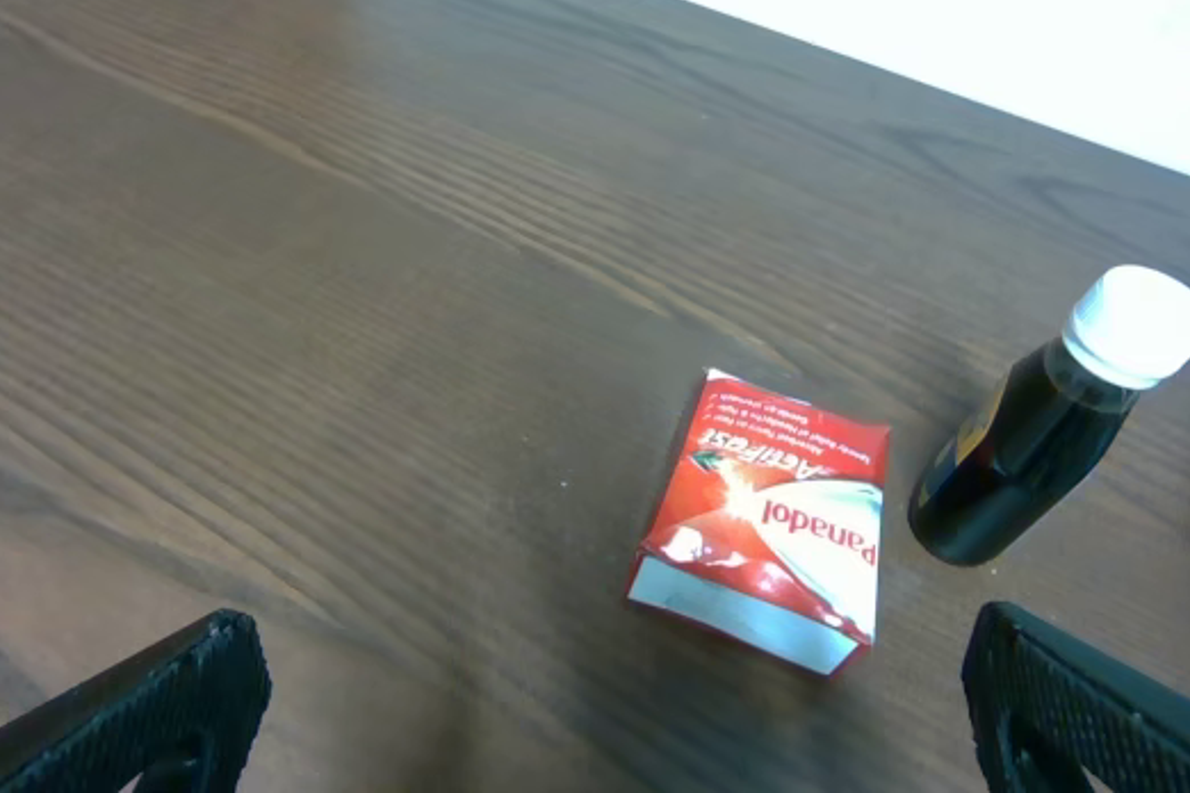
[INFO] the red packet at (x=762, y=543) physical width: 6.6cm
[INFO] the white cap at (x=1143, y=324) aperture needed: 3.4cm
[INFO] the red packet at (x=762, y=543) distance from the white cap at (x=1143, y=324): 11.9cm
